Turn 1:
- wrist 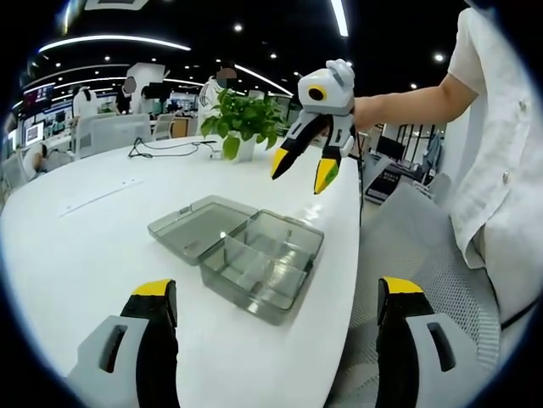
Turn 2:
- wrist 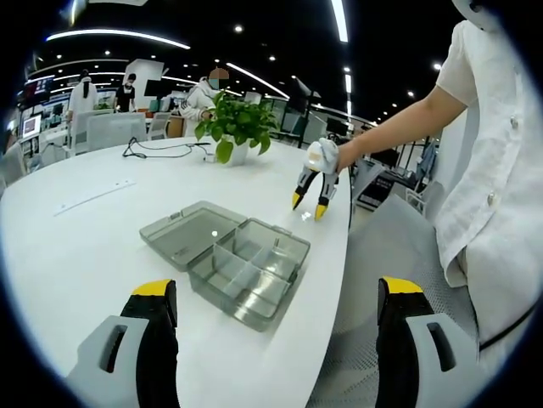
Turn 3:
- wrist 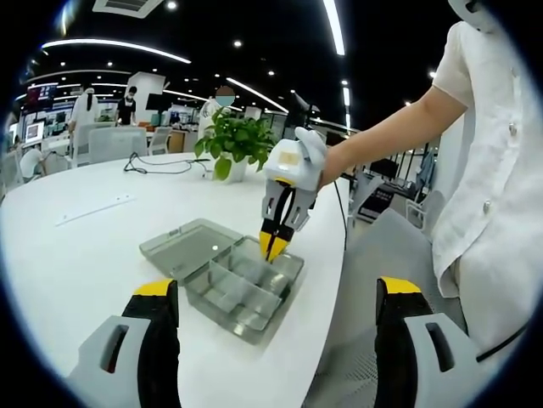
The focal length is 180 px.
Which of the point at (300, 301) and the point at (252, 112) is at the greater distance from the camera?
Between the point at (300, 301) and the point at (252, 112), the more distant from the lens is the point at (252, 112).

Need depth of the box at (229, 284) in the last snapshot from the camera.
The box at (229, 284) in the last snapshot has a depth from the camera of 22.5 centimeters.

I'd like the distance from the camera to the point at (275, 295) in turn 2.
The scene depth at the point at (275, 295) in turn 2 is 22.8 centimeters.

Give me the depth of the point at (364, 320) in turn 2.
Measured from the camera, the point at (364, 320) in turn 2 is 18.5 centimeters away.

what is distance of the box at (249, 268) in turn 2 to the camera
Measured from the camera, the box at (249, 268) in turn 2 is 22.5 centimeters away.

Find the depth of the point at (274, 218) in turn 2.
The range from the camera to the point at (274, 218) in turn 2 is 42.4 centimeters.

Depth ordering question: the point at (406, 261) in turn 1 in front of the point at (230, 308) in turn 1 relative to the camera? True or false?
false

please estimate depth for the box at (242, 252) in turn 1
The box at (242, 252) in turn 1 appears at a camera distance of 21.9 centimeters.

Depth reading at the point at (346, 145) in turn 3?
In camera coordinates, the point at (346, 145) in turn 3 has a depth of 27.9 centimeters.

